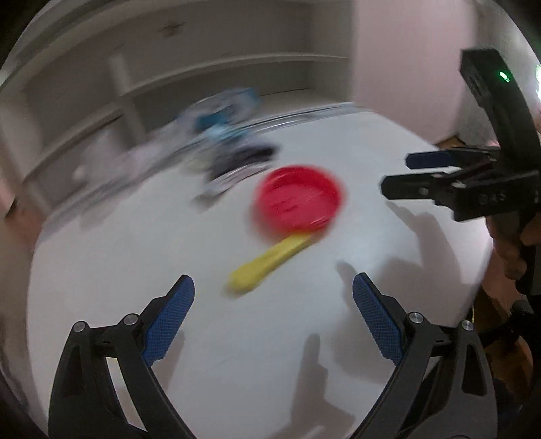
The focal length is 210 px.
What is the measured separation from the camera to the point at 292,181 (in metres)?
0.22

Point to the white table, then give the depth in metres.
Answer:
[203,338], 0.133 metres

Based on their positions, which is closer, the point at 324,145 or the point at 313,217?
the point at 313,217

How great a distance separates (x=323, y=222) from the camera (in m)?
0.18

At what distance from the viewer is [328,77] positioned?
44.8 cm

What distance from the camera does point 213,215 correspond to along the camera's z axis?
0.21 m

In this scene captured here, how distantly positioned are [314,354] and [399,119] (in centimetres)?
126.1

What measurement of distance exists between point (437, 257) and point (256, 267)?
185 millimetres

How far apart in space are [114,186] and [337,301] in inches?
13.66

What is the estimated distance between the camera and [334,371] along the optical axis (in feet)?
0.37

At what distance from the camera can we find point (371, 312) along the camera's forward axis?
0.08 metres

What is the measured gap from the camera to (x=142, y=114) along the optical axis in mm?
349

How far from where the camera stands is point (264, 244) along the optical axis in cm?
18.8

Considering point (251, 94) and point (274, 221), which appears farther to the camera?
point (251, 94)

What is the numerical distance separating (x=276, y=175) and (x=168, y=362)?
7.87 inches

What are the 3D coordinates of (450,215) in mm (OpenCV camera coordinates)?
(235, -6, 199)

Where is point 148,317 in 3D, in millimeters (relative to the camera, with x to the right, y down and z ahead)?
(-51, 40, 68)

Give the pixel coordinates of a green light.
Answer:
(504, 76)

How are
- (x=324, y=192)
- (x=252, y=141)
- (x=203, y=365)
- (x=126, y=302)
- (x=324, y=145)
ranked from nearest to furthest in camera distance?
(x=203, y=365)
(x=126, y=302)
(x=324, y=192)
(x=252, y=141)
(x=324, y=145)
